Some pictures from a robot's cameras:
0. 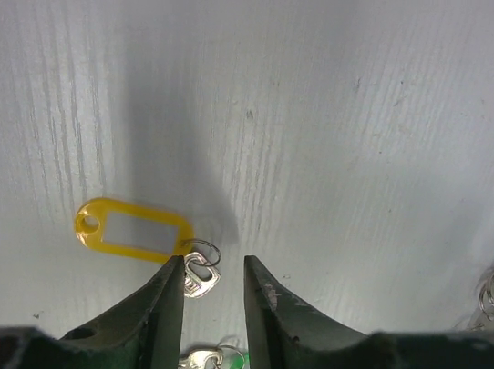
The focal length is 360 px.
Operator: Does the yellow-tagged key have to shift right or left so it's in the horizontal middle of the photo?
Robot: Right
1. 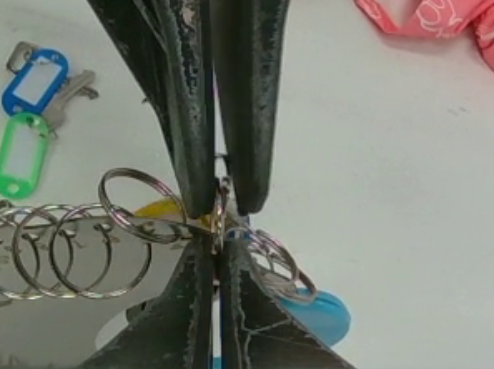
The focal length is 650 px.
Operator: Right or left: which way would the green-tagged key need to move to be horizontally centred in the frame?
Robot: Right
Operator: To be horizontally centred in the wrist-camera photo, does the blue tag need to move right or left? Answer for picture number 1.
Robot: Right
